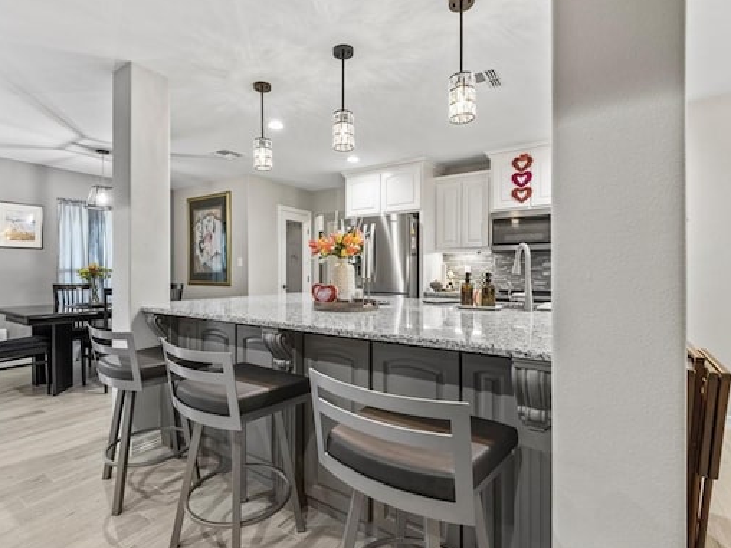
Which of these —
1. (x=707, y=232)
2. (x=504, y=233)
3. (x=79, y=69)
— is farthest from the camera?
(x=504, y=233)

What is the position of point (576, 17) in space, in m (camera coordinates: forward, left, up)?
(0.83, -0.41, 0.51)

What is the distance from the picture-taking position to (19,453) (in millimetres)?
2405

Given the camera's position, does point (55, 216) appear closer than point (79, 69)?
No

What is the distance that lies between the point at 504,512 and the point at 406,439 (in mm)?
762

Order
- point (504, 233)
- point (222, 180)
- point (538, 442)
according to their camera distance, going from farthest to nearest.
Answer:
point (222, 180) → point (504, 233) → point (538, 442)

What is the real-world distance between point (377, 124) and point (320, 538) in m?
3.06

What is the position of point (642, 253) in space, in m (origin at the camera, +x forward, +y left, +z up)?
(0.80, -0.52, 0.04)

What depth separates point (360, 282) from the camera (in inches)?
90.5

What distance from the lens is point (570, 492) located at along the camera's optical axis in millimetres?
855

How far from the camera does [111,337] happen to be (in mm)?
1836

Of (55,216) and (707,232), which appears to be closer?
(707,232)

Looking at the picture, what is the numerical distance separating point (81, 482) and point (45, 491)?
0.16 meters

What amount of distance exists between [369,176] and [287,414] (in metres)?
3.65

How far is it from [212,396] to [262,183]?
450 centimetres

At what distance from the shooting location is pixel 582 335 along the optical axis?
0.84 metres

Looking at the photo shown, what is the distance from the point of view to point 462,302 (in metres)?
2.40

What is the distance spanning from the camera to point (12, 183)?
4.34 meters

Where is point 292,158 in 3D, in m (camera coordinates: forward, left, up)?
(4.61, 0.84, 1.32)

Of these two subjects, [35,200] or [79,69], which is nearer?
[79,69]

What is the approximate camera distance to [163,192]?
2571 mm

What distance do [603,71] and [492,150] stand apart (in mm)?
3714

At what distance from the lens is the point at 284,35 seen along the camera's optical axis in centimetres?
217
